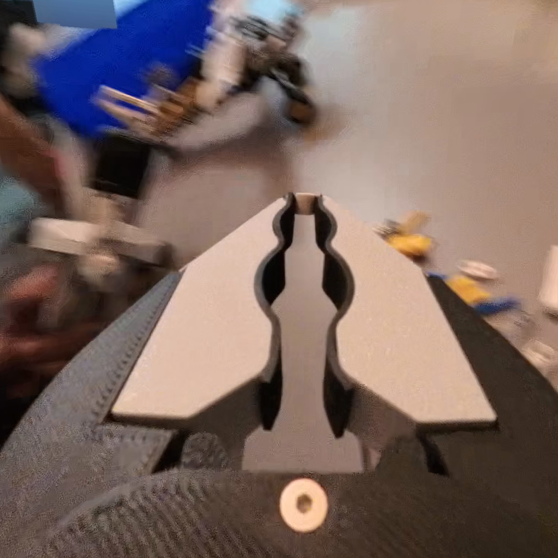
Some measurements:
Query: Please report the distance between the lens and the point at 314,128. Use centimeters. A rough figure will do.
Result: Around 37 centimeters
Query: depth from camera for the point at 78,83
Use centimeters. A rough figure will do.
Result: Around 53 centimeters
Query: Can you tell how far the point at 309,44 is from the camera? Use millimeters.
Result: Around 490 millimeters
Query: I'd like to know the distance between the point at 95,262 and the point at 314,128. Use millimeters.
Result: Around 237 millimeters
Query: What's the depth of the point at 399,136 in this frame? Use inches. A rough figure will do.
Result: Around 12 inches
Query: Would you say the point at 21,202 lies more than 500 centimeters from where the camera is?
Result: Nope
